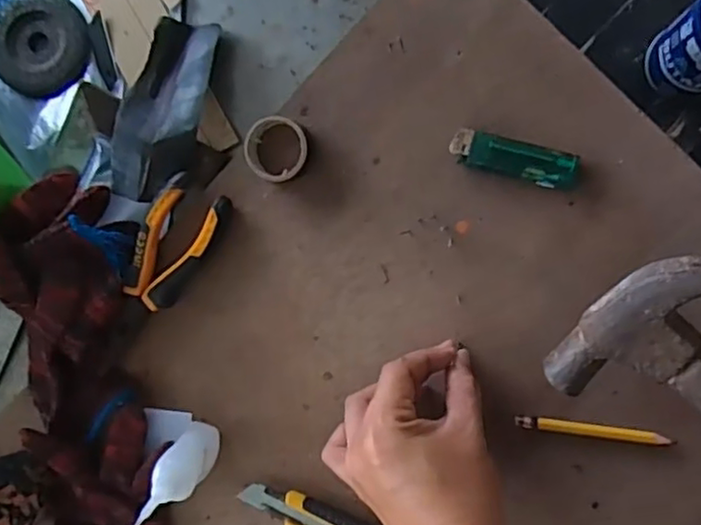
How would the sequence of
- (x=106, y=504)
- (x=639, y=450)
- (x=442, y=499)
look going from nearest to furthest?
(x=442, y=499)
(x=639, y=450)
(x=106, y=504)

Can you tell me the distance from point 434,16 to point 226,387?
11.76 inches

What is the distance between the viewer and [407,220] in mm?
449

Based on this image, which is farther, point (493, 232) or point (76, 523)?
point (76, 523)

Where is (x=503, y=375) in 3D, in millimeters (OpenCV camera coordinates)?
(103, 76, 441)

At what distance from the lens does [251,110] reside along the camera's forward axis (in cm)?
48.1

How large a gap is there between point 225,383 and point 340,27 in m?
0.270

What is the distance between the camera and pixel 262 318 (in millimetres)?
475

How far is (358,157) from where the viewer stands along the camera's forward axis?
1.485 ft

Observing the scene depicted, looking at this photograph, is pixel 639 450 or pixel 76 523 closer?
pixel 639 450

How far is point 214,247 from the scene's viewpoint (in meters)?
0.476

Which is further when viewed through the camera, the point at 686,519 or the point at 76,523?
the point at 76,523

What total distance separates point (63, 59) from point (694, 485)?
21.14 inches

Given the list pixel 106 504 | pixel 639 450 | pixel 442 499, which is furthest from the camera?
pixel 106 504

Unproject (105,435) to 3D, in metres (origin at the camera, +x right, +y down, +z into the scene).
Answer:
(-0.181, 0.128, 0.487)

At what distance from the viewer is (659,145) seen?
411mm

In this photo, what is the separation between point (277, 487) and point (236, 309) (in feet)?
0.433

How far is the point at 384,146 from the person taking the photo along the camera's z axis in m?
0.447

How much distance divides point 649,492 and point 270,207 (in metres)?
0.322

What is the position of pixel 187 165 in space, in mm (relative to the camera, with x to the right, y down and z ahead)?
(-116, -69, 471)

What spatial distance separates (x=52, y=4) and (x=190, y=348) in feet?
0.914

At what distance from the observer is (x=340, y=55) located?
0.449 m

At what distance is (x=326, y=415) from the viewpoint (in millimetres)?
469
